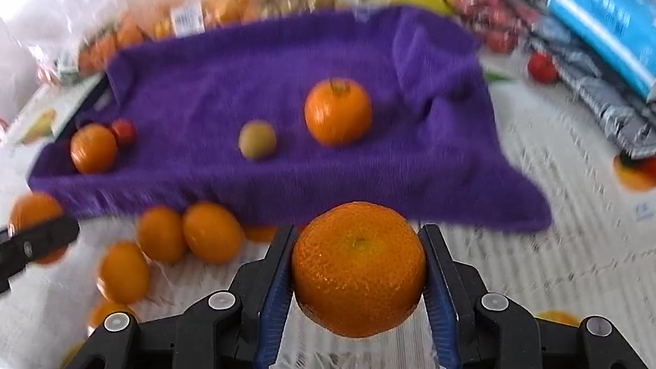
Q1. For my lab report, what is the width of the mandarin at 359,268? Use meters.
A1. 0.039 m.

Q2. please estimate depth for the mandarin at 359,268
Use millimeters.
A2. 91 mm.

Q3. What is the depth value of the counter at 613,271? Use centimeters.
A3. 15.4 cm.

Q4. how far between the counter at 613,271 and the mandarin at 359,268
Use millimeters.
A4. 161 mm.

